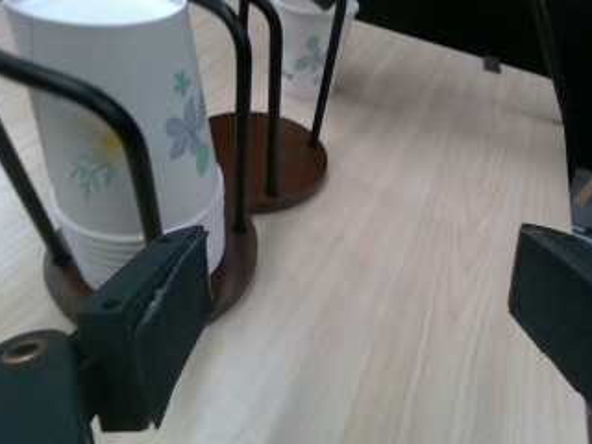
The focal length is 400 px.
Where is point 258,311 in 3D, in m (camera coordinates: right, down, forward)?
(-0.019, 0.047, 0.211)

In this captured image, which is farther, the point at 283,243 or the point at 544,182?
the point at 544,182

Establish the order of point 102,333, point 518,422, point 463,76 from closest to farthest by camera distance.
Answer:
point 102,333, point 518,422, point 463,76

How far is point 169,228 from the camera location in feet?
0.552

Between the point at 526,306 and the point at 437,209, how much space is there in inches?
7.98

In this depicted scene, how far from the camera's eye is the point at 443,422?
178mm

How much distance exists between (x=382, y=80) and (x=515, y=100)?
5.87 inches

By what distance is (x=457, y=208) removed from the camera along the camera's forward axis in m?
0.287

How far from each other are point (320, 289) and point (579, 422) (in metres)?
0.142

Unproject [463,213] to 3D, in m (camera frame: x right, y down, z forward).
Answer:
(0.121, -0.006, 0.283)

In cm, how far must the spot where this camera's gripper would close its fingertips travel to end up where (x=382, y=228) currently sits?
15.6

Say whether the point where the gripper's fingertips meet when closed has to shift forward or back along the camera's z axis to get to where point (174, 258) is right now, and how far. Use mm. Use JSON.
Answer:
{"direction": "back", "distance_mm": 29}

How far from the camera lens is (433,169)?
317 mm

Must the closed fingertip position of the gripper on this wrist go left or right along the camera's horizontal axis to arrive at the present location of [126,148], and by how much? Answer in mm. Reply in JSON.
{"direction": "left", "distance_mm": 64}

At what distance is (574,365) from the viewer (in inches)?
2.85

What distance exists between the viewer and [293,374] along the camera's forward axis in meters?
0.189

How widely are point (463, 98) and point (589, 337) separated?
0.398 m

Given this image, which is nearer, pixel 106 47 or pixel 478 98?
pixel 106 47

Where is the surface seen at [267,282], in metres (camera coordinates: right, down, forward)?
(-0.015, 0.033, 0.224)

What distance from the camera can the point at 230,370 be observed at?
0.615 feet

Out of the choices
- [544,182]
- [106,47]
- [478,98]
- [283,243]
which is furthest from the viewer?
[478,98]

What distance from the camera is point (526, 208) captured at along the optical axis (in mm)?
295

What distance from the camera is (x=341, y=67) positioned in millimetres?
433

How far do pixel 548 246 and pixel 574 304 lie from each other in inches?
0.51

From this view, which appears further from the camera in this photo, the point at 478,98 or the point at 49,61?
the point at 478,98

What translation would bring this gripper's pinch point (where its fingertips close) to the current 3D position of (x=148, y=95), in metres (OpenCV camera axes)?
(-0.065, -0.049, 0.021)

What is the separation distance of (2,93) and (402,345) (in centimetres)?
34.8
